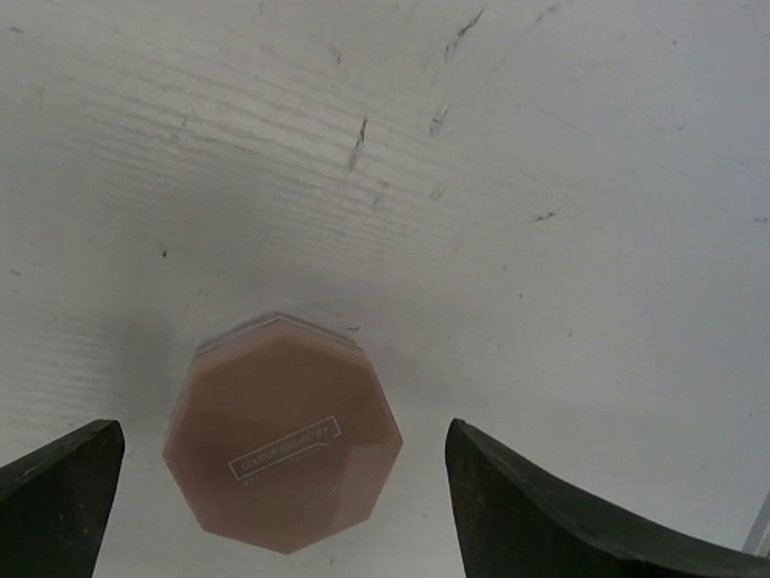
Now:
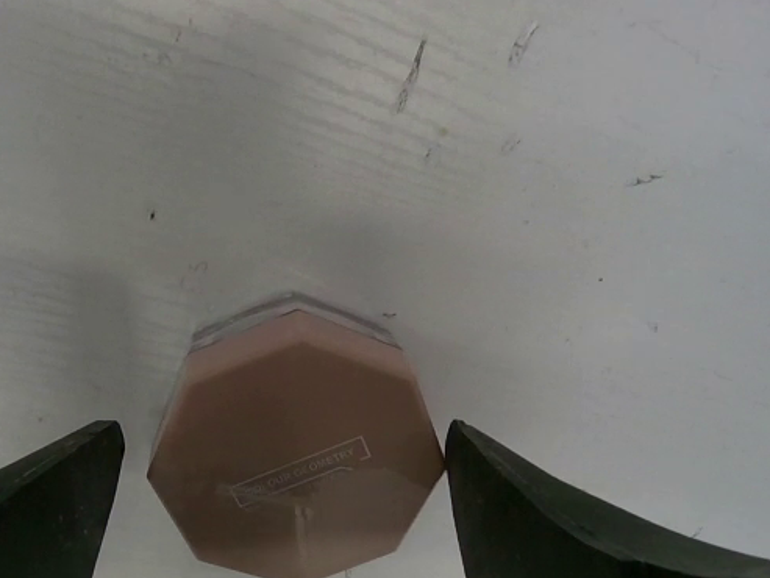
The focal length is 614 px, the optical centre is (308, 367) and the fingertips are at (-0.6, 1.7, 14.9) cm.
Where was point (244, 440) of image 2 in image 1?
[239, 421]
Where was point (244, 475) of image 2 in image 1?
[239, 452]
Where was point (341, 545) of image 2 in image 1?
[322, 514]
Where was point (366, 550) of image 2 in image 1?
[343, 518]
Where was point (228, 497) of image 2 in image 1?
[228, 471]
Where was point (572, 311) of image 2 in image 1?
[501, 322]
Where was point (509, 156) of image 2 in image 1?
[438, 202]
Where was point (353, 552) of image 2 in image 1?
[332, 519]
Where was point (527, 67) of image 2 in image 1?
[444, 136]
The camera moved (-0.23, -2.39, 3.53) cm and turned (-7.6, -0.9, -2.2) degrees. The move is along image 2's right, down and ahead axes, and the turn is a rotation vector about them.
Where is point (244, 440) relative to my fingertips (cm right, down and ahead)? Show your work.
In image 1: (239, 421)
Lens distortion: small
Corrected for the turn = (239, 421) rotated by (7.6, 0.9, 2.2) degrees = (248, 337)
Parallax in y = 337 - 440 = -103 px
Pixels from centre = 337 - 367 = -30 px
Depth = (focal length * move down - pixels from centre * move ahead) / parallax = (614 * (-2.39) - (-30) * 3.53) / (-103) = (-1467.46 - (-105.9)) / (-103) = -1361.56 / (-103) = 13.2 cm
Right of the camera = (x - centre x) * depth / focal length = (244 - 308) * 13.2 / 614 = -1.4 cm
Down from the camera = (y - centre y) * depth / focal length = (440 - 367) * 13.2 / 614 = 1.6 cm
From the fingertips = (right, down, depth) - fingertips = (-1.4, 1.6, 13.2) - (-0.6, 1.7, 14.9) = (-0.8, -0.1, -1.7) cm
If I closed now, would that point be between the fingertips? maybe
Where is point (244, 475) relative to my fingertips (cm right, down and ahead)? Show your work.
In image 1: (239, 452)
Lens distortion: small
Corrected for the turn = (239, 452) rotated by (7.6, 0.9, 2.2) degrees = (248, 367)
Parallax in y = 367 - 475 = -108 px
Pixels from centre = 367 - 367 = 0 px
Depth = (focal length * move down - pixels from centre * move ahead) / parallax = (614 * (-2.39) - 0 * 3.53) / (-108) = (-1467.46 - 0) / (-108) = -1467.46 / (-108) = 13.6 cm
Right of the camera = (x - centre x) * depth / focal length = (244 - 308) * 13.6 / 614 = -1.4 cm
Down from the camera = (y - centre y) * depth / focal length = (475 - 367) * 13.6 / 614 = 2.4 cm
From the fingertips = (right, down, depth) - fingertips = (-1.4, 2.4, 13.6) - (-0.6, 1.7, 14.9) = (-0.8, 0.7, -1.3) cm
If I closed now, would that point be between the fingertips? yes
